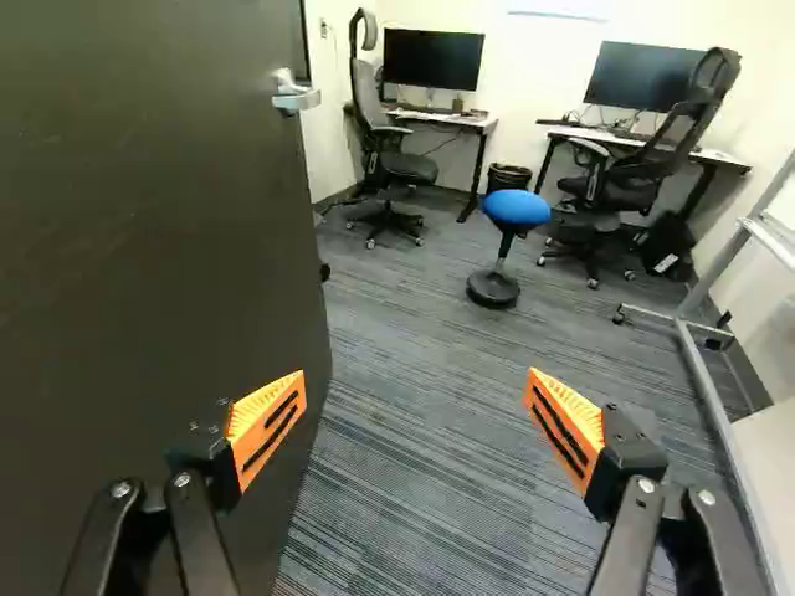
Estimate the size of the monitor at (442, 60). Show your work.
Physical size: about 78.1 cm
Edge pixels: (384, 57), (479, 62)
Apparent size = sqrt((479 - 384)^2 + (62 - 57)^2) = 95 px
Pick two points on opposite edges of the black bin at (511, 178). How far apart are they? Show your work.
Physical size: about 35.9 cm
Edge pixels: (488, 178), (531, 178)
Apparent size = 531 - 488 = 43 px
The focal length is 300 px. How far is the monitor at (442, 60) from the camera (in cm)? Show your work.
Distance = focal length * physical size / apparent size = 300 * 78.1 / 95 = 246.6 cm
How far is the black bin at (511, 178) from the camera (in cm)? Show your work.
Distance = focal length * physical size / apparent size = 300 * 35.9 / 43 = 250.5 cm
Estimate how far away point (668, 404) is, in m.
1.266
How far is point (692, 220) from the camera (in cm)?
222.7
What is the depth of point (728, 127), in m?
2.014
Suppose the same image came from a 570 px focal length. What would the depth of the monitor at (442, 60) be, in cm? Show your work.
Distance = focal length * physical size / apparent size = 570 * 78.1 / 95 = 468.6 cm
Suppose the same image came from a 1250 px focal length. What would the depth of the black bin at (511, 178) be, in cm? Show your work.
Distance = focal length * physical size / apparent size = 1250 * 35.9 / 43 = 1043.6 cm
